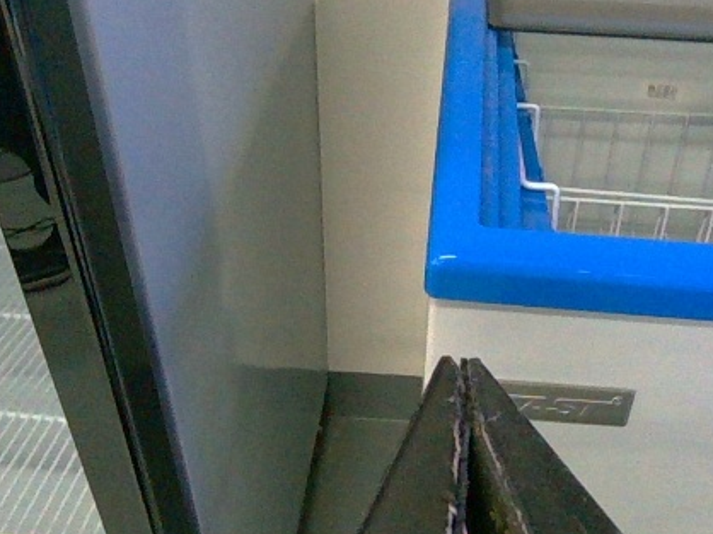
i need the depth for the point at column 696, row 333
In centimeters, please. 28.3cm from the camera.
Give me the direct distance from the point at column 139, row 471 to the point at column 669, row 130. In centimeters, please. About 67.9cm, straight-line.
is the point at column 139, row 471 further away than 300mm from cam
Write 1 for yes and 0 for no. 1
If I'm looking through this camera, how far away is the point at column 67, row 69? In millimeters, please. Maybe 275mm.
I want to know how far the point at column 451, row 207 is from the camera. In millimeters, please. The point at column 451, row 207 sits about 297mm away.
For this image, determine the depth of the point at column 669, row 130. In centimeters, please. 77.8cm.
